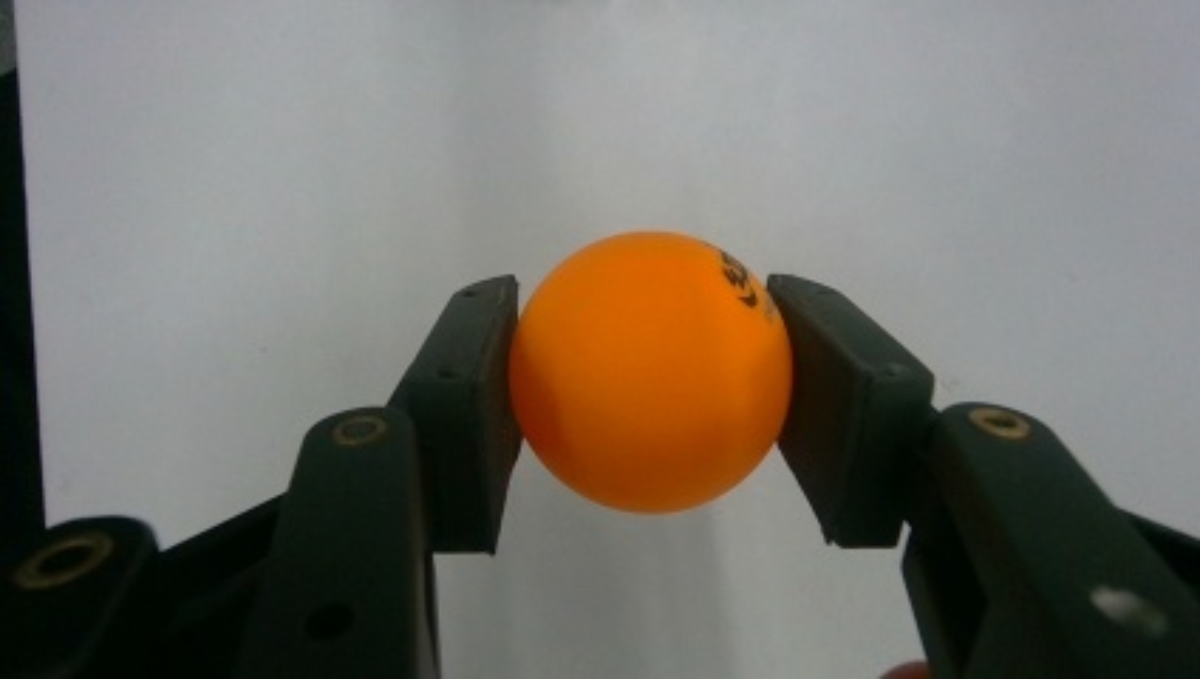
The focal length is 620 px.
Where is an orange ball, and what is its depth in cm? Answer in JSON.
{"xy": [652, 352], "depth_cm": 8.1}
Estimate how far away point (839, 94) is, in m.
0.167
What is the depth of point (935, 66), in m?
0.166
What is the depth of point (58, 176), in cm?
18.5
